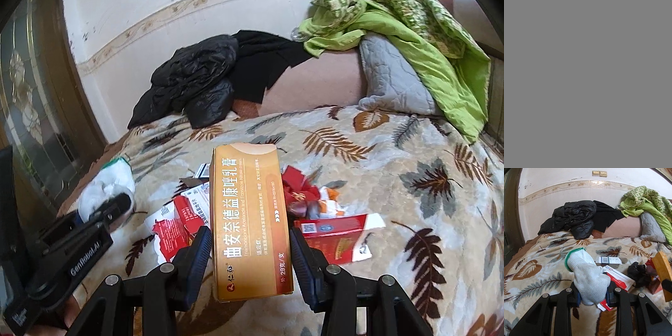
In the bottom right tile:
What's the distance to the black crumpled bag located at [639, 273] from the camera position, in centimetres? 19.3 centimetres
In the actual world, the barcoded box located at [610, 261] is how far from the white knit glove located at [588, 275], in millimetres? 205 millimetres
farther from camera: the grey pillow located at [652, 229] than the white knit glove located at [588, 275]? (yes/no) yes
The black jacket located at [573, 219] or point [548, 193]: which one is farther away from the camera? point [548, 193]
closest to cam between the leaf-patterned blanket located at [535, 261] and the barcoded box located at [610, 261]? the barcoded box
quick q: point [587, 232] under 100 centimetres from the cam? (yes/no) yes
